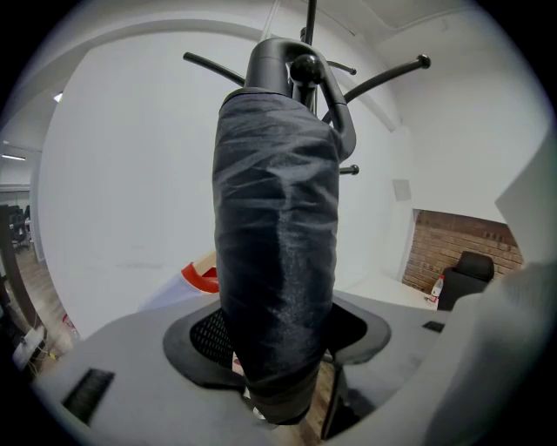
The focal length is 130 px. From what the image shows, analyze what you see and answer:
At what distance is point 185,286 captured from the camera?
148mm

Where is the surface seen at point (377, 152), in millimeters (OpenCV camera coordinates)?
(761, -545, 803)

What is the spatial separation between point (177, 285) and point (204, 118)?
53.2 cm

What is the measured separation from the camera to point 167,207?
36.4 cm

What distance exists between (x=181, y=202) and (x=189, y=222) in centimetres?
7.3

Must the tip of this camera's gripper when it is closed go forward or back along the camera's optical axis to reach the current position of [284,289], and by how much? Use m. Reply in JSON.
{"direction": "back", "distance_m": 0.054}

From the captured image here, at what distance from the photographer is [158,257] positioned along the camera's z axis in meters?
0.363

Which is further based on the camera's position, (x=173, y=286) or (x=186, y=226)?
(x=186, y=226)

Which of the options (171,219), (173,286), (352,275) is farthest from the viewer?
(352,275)

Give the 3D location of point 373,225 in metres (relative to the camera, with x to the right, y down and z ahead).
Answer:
(0.718, 0.014, 0.868)

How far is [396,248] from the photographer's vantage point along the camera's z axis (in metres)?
1.109

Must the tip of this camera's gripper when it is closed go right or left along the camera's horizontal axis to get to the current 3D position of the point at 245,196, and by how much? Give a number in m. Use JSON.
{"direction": "left", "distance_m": 0.023}

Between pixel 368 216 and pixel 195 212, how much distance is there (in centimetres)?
100.7

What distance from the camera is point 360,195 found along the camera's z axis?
75.0 centimetres

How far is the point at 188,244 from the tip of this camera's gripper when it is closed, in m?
0.440

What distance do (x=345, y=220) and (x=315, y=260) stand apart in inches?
29.55

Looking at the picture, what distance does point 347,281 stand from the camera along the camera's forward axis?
826 millimetres

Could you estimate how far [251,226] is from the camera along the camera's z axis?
56 millimetres

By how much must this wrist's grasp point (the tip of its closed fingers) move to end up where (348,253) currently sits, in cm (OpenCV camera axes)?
(43.7, 13.7, 66.0)

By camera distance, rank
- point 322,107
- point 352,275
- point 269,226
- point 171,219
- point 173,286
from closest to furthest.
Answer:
point 269,226 < point 173,286 < point 171,219 < point 322,107 < point 352,275

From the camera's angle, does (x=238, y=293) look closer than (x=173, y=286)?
Yes

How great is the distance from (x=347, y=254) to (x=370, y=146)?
788 mm

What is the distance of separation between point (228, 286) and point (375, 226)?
44.56 inches

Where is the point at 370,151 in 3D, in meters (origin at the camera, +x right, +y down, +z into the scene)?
(0.656, -0.518, 0.760)

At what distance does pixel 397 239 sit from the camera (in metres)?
1.052

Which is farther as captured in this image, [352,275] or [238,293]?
[352,275]

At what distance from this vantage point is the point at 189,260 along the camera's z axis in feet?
1.352
